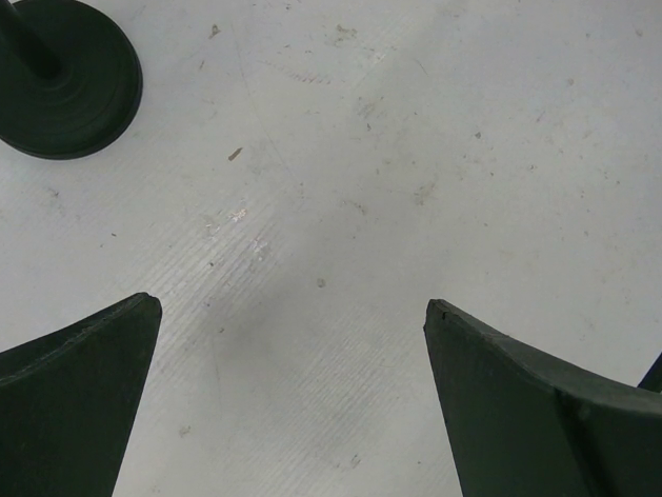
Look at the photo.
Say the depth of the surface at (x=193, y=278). 12.2 in.
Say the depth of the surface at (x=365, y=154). 13.4 in.
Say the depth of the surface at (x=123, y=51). 12.0 in.
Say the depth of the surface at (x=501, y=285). 13.8 in.
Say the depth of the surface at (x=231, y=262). 12.4 in.
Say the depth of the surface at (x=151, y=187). 12.2 in.
